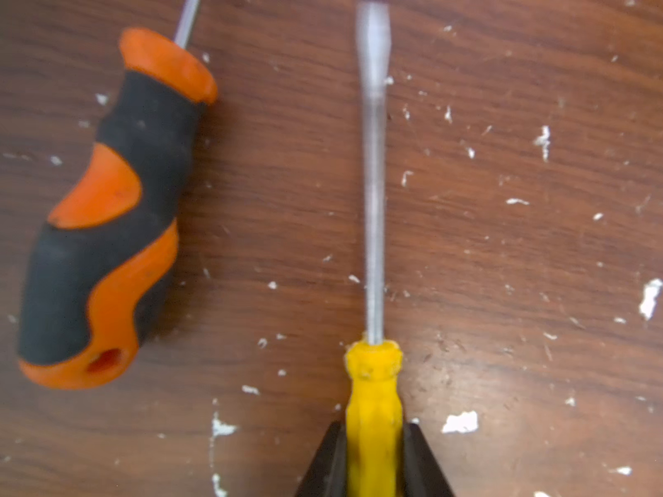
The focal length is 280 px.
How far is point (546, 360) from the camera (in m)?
0.100
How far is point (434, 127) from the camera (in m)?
0.085
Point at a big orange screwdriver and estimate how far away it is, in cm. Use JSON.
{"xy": [103, 256], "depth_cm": 6.1}
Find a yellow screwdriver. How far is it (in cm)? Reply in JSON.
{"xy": [374, 358], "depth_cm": 7.7}
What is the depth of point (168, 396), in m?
0.085
